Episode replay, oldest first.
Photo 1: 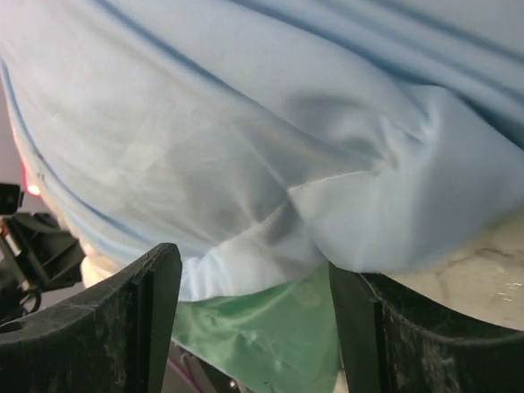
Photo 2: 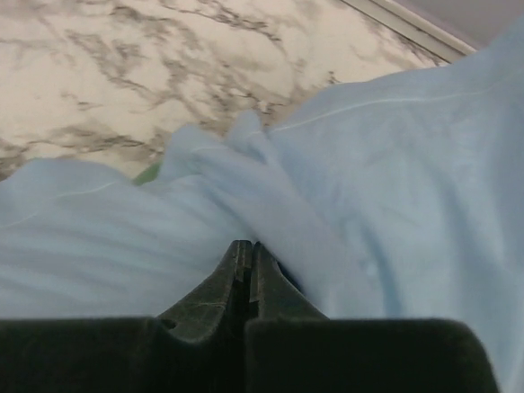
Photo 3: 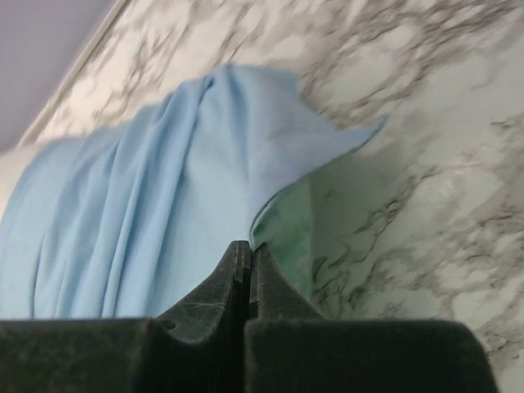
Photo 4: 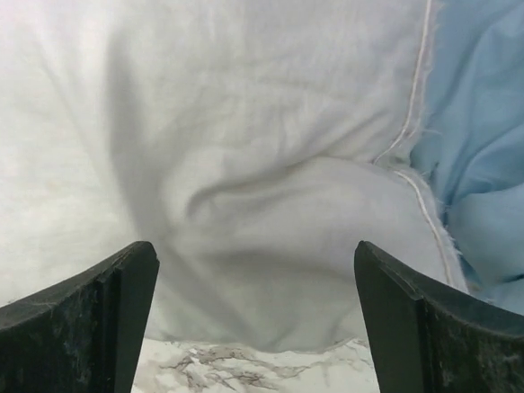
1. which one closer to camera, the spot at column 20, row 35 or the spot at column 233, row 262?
spot at column 20, row 35
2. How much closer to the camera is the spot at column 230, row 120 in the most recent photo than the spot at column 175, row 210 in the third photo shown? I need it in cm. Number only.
11.5
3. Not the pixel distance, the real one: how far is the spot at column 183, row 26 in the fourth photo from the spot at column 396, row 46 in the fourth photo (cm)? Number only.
9.1
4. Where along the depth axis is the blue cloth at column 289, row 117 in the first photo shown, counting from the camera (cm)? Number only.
11.9
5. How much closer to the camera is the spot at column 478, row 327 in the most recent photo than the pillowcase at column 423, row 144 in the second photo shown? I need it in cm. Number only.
11.3
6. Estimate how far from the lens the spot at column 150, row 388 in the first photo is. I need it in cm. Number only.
10.7
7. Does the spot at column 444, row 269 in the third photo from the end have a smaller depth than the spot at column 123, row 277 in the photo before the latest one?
Yes
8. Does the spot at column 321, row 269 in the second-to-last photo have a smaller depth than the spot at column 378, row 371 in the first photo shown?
No
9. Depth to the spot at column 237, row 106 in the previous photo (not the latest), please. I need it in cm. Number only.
28.2
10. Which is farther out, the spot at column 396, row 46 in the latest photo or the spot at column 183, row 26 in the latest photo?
spot at column 396, row 46 in the latest photo
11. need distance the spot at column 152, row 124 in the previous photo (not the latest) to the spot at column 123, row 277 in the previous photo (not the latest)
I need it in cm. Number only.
12.1
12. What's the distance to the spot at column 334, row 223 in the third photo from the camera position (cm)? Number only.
42.0
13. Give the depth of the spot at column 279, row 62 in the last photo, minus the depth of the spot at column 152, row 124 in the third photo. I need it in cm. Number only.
-15.5
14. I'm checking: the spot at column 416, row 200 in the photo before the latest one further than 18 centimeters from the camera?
Yes
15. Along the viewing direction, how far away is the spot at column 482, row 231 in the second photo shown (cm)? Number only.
16.6
